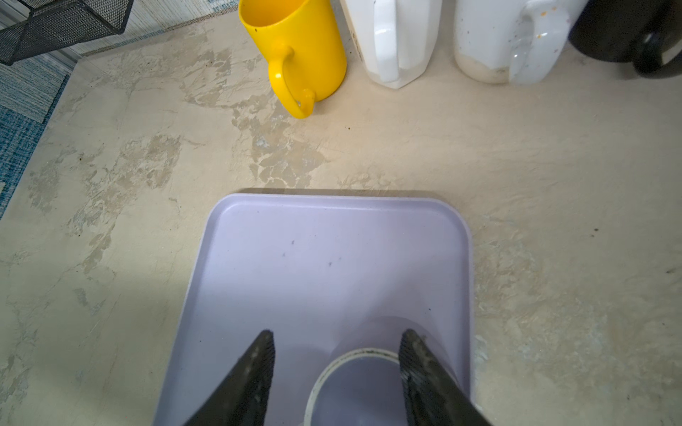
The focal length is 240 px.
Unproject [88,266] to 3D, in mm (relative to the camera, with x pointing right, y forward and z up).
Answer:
(-352, 339, -75)

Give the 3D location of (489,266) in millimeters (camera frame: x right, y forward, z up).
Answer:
(120, 188, -42)

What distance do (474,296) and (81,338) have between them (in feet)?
1.493

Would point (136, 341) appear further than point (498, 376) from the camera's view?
Yes

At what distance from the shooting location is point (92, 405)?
26.9 cm

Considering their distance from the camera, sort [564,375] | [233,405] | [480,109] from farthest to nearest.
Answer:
[480,109] → [564,375] → [233,405]

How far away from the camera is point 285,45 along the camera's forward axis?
0.686 ft

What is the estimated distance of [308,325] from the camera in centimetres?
21.7

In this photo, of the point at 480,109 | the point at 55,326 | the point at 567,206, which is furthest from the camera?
the point at 55,326

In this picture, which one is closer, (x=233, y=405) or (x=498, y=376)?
(x=233, y=405)

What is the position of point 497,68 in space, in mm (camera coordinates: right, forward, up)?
(135, 202, 112)

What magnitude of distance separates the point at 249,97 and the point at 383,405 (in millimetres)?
347

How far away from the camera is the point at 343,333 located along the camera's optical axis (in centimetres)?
20.6

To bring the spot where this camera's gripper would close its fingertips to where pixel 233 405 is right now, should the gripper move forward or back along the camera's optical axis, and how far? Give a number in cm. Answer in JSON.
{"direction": "back", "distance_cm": 3.4}

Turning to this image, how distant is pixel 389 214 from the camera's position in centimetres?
22.1

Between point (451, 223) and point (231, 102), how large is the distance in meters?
0.321

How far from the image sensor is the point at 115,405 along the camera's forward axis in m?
0.260

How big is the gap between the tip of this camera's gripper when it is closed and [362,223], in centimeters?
14.0

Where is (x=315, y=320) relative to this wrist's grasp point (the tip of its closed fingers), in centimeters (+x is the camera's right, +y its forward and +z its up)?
(-1.8, 12.2, -4.3)

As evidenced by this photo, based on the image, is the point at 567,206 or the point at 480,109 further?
the point at 480,109

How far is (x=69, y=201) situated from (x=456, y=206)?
58.3cm

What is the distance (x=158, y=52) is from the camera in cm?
44.6

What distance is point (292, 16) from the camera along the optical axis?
193 millimetres

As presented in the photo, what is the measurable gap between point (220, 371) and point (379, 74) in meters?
0.287

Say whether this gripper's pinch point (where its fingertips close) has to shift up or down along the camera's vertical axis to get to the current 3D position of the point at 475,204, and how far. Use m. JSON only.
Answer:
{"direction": "up", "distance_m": 0.055}

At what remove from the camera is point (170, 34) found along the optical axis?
0.449 meters

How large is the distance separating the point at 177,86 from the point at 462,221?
1.510ft
